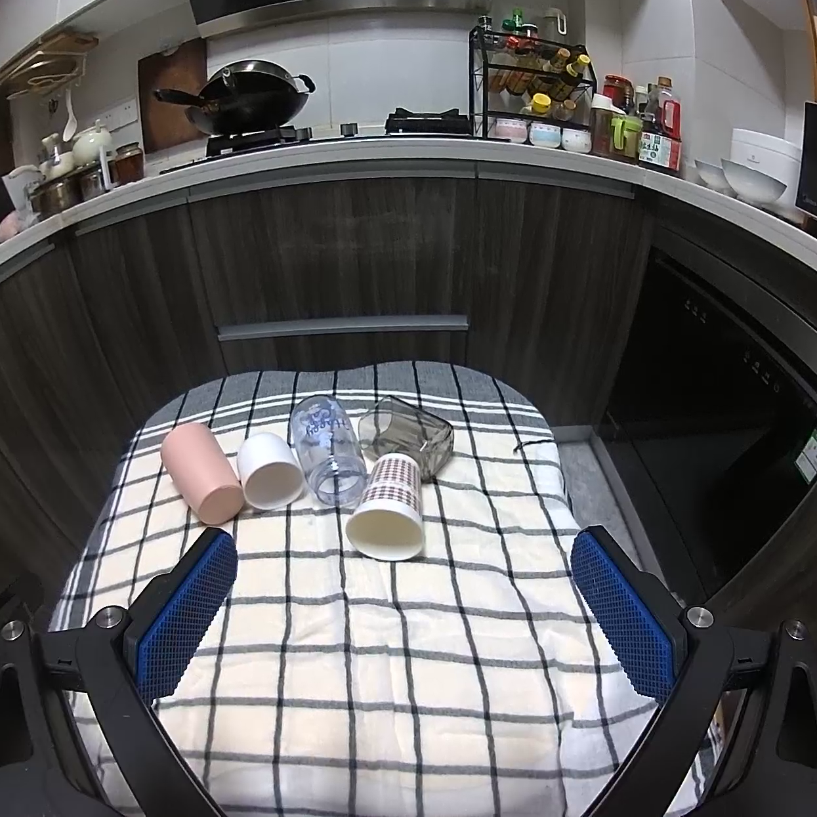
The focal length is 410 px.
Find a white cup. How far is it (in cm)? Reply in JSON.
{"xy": [268, 468], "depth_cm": 38.9}
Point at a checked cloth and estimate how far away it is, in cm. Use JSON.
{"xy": [457, 679], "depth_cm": 27.7}
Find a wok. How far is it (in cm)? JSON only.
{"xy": [253, 95], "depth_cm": 66.3}
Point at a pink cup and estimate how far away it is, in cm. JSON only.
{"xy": [195, 460], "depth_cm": 38.8}
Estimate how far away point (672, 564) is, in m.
0.678
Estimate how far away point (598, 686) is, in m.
0.252
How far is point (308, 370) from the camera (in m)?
0.942
